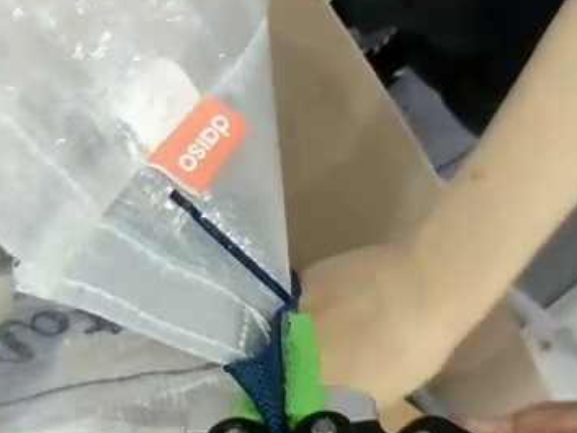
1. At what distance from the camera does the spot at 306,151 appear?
42.6 cm
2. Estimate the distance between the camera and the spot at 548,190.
24.1 cm
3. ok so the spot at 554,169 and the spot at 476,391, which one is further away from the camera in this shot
the spot at 476,391
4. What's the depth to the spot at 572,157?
23.6 cm
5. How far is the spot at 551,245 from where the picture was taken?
161.1 cm
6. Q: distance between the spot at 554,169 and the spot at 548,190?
1.0 cm
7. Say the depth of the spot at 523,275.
161.8 cm
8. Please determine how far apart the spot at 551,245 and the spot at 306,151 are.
141.0 cm
